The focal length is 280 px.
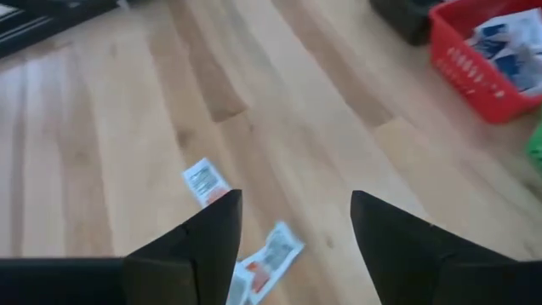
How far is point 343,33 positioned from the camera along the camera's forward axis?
0.32 meters

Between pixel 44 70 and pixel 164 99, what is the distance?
21.5 centimetres

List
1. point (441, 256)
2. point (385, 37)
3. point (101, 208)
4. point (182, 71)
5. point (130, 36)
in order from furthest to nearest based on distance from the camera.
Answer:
point (130, 36), point (182, 71), point (385, 37), point (101, 208), point (441, 256)

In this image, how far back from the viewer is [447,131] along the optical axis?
247 millimetres

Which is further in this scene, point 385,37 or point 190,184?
point 385,37

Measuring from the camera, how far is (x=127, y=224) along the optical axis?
0.861 ft

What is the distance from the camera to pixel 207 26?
1.216ft

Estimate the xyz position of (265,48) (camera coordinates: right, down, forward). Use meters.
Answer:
(-0.006, -0.126, 0.333)

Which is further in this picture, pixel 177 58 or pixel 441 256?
pixel 177 58

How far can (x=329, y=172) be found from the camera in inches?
9.85

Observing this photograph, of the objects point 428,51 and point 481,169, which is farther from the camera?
point 428,51

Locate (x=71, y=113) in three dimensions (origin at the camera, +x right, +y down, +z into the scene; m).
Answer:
(-0.249, -0.048, 0.343)

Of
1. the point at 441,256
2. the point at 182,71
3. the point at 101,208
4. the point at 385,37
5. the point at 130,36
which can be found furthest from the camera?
the point at 130,36

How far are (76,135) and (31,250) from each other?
128mm

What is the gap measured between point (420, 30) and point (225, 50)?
217 millimetres

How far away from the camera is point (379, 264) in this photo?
0.08 meters

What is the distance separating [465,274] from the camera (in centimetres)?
5.2

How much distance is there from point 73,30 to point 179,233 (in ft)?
1.63

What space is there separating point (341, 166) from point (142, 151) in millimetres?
208

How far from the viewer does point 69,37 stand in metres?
0.42

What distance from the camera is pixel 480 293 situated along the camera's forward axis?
4.9 centimetres

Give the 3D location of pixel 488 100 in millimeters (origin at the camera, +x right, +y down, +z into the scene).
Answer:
(179, -42, 225)

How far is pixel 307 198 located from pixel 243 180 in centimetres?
6.2
